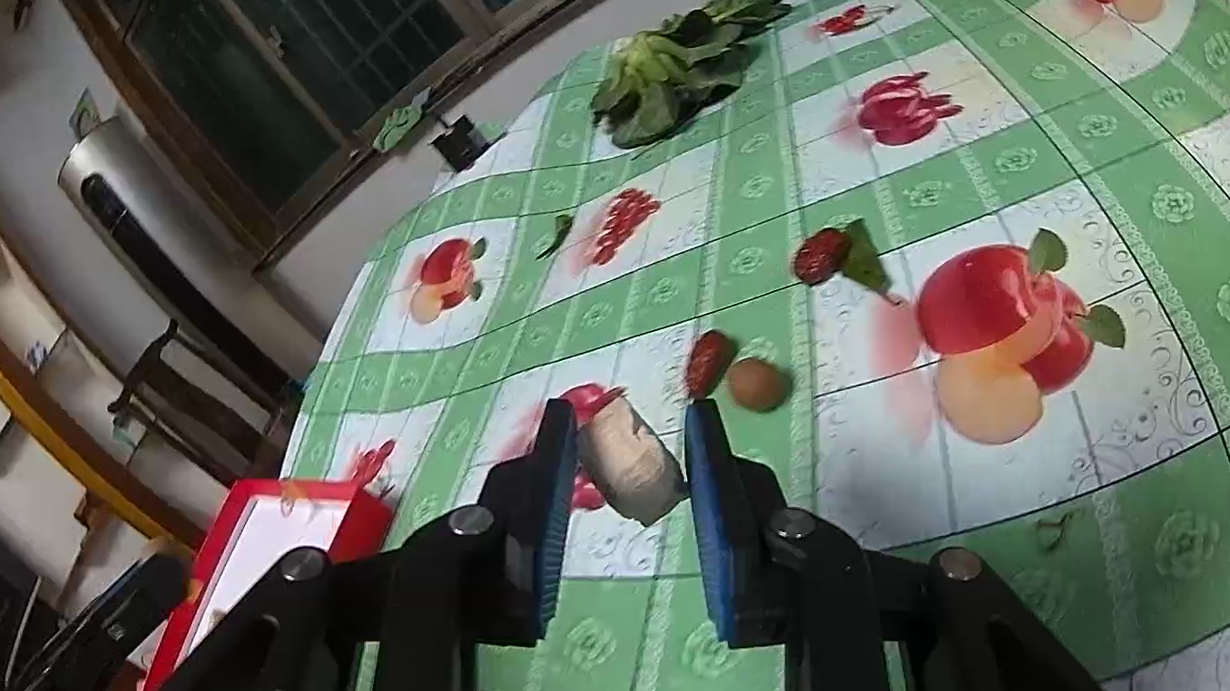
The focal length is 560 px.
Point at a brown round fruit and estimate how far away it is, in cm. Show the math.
Position in the image: (756, 385)
Edge pixels: (728, 370), (785, 399)
Span in the image = sqrt((785 - 728)^2 + (399 - 370)^2) = 64 px
True span ≈ 2.5 cm
Depth = focal length * true span / span in the image = 560 * 2.5 / 64 = 21.9 cm
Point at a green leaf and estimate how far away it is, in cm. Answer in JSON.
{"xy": [861, 267], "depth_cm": 23.2}
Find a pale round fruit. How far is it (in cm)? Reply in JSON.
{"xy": [988, 398], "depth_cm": 15.7}
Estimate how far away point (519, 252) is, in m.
0.481
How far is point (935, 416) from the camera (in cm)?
16.6
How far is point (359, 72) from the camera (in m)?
1.648
